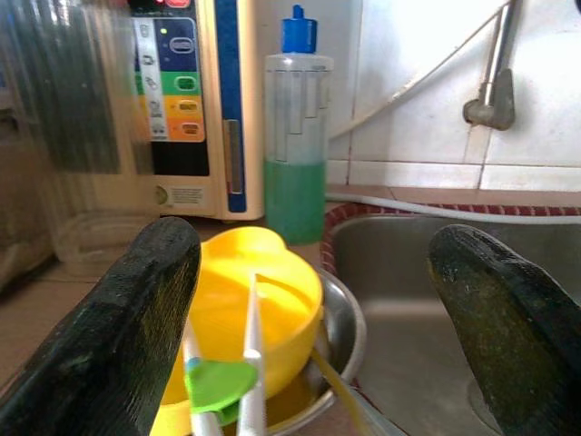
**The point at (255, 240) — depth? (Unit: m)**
About 0.246 m from the camera.

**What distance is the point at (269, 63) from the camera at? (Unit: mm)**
That's 300 mm.

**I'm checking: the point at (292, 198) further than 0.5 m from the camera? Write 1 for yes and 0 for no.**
0

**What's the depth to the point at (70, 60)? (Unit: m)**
About 0.253 m.

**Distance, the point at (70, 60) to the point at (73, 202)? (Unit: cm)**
About 10.9 cm, straight-line.

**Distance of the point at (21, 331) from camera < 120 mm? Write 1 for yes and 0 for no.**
0

